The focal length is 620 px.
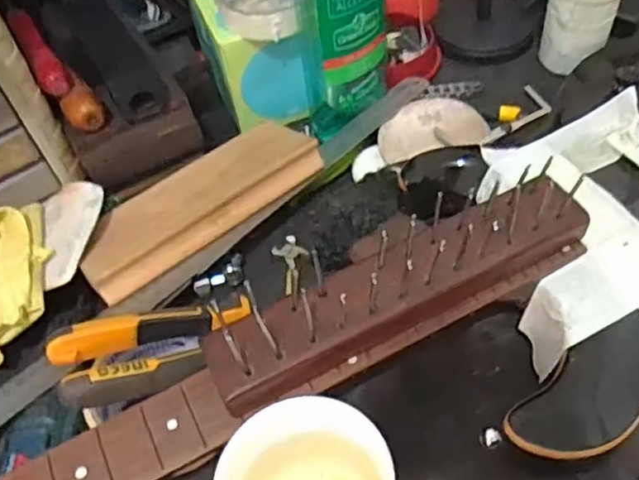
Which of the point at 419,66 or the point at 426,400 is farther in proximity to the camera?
the point at 419,66

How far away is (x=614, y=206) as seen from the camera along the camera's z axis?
0.431 meters

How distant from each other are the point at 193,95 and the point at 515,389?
0.429 meters

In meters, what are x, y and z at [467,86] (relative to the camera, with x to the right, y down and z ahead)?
(0.148, -0.154, 0.618)

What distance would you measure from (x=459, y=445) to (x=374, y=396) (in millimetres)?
65

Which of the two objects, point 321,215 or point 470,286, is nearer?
point 470,286

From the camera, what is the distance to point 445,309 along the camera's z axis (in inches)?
15.05

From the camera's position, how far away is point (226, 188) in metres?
0.502

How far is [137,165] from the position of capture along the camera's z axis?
20.76 inches

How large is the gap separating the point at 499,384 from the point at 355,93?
0.958ft

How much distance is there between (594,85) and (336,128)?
24.5cm

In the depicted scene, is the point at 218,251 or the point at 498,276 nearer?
the point at 498,276

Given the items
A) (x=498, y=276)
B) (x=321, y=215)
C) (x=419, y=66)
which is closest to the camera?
(x=498, y=276)

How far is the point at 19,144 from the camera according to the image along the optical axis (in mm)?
492

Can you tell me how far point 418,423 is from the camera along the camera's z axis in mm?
410

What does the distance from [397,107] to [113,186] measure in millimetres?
264

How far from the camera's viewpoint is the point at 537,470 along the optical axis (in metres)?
0.379

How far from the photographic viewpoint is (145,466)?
350 mm

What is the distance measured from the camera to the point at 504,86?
61.6 cm

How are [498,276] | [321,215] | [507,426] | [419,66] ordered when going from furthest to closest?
[419,66], [321,215], [498,276], [507,426]

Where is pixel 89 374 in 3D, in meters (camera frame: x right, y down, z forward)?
(-0.129, 0.076, 0.358)

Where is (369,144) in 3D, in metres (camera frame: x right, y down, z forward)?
(0.044, -0.085, 0.555)
